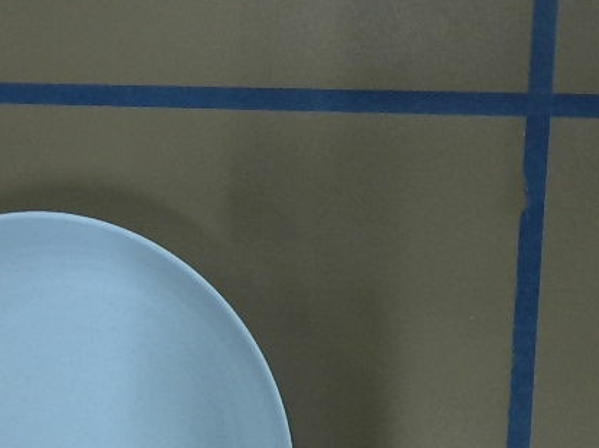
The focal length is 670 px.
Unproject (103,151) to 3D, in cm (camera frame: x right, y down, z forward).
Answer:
(-9.1, -3.4, 31.7)

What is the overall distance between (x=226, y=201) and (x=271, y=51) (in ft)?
0.231

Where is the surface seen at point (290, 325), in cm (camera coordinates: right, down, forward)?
(-0.4, 4.6, 30.1)

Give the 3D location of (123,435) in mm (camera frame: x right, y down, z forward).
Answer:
(-80, 97, 304)

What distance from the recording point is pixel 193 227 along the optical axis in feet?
1.015

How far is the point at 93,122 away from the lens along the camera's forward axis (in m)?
0.318

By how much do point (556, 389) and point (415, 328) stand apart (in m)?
0.065

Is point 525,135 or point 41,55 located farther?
point 41,55

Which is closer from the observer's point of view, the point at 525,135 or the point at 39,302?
the point at 525,135

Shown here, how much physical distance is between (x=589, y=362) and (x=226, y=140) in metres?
0.187

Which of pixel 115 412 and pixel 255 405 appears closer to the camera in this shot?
pixel 255 405

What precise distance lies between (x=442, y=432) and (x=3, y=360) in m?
0.204

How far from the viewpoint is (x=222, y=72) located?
309mm

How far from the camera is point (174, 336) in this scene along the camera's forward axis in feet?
0.983

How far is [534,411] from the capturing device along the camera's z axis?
0.926 ft

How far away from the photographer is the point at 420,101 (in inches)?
11.61

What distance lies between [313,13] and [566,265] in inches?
6.17

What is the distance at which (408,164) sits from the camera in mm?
295

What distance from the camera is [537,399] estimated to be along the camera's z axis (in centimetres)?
28.2

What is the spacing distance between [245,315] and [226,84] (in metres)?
0.105

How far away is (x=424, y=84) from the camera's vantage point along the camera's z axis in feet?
0.968
